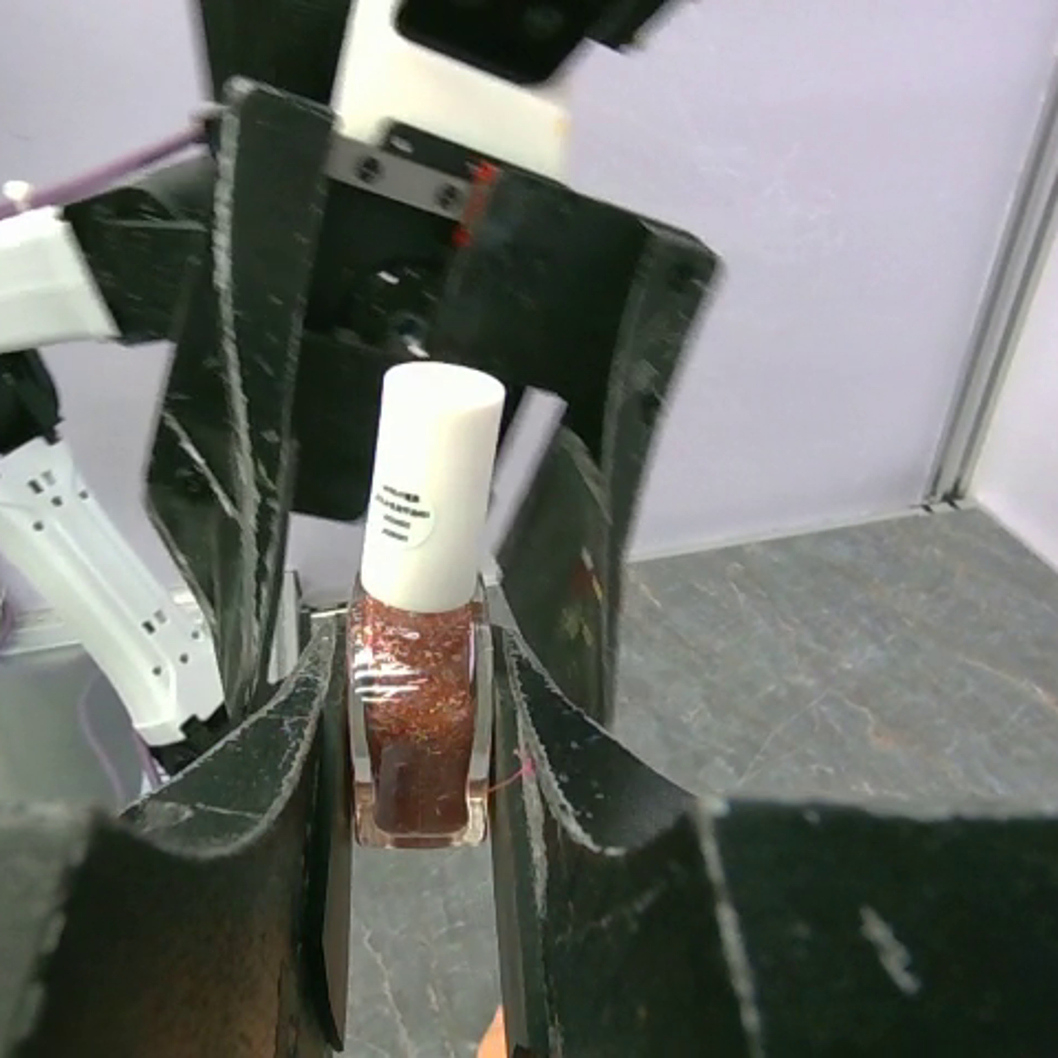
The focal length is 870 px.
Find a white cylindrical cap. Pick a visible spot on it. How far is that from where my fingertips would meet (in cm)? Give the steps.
Where the fingertips would meet: pixel (427, 651), depth ≈ 14.9 cm
White cylindrical cap: pixel (439, 408), depth ≈ 10.3 cm
Forward = object depth - fingertip depth = 10.3 - 14.9 = -4.6 cm
Right of the fingertips ≈ 0.2 cm
Down from the fingertips ≈ -3.5 cm
Total distance = sqrt(forward^2 + right^2 + down^2) = sqrt((-4.6)^2 + 0.2^2 + (-3.5)^2) = 5.8 cm
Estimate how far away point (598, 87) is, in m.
0.670
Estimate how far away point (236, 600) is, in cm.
18.6
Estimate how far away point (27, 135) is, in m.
0.615
